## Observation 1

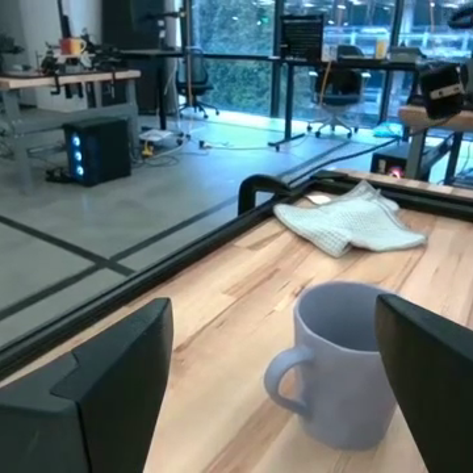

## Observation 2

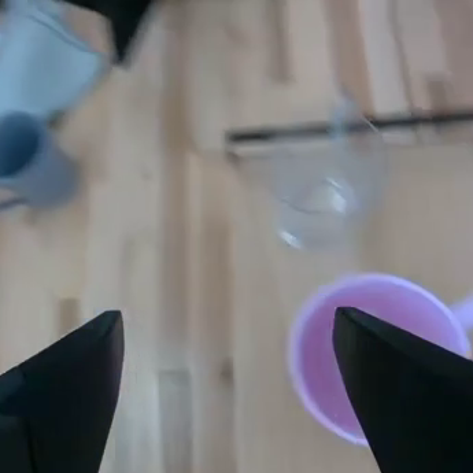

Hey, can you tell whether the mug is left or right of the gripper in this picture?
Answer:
left
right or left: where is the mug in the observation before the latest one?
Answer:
right
